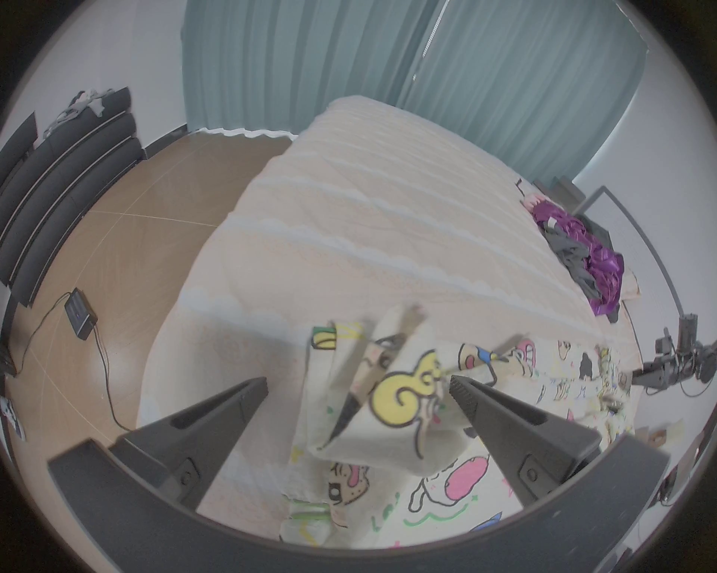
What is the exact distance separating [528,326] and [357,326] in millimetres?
191

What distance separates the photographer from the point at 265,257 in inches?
5.01

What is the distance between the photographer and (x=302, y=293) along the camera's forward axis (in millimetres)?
118

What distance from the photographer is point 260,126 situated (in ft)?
3.593

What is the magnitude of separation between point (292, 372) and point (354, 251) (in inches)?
3.77

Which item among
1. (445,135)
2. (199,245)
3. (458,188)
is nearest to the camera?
(458,188)

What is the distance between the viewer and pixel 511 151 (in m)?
1.054

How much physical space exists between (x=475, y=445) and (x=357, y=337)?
0.107 metres

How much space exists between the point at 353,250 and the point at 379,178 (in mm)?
142

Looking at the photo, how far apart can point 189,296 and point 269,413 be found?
0.092 metres

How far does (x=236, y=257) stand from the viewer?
0.406 ft

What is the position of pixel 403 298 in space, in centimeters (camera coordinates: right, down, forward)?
(3.2, 0.9, 13.7)

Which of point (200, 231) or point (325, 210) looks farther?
point (200, 231)

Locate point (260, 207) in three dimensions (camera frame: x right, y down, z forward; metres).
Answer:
(-0.088, -0.072, 0.157)

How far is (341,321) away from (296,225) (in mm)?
90

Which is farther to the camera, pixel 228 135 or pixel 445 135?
pixel 228 135

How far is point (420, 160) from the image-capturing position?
320mm

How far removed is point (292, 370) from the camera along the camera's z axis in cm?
9.2

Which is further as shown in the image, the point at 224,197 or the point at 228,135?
the point at 228,135

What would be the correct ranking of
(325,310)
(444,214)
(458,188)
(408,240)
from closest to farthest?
(325,310), (408,240), (444,214), (458,188)

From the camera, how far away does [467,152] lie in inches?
22.14

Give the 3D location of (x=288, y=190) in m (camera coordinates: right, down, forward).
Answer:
(-0.069, -0.095, 0.175)

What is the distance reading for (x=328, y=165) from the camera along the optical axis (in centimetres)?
21.9
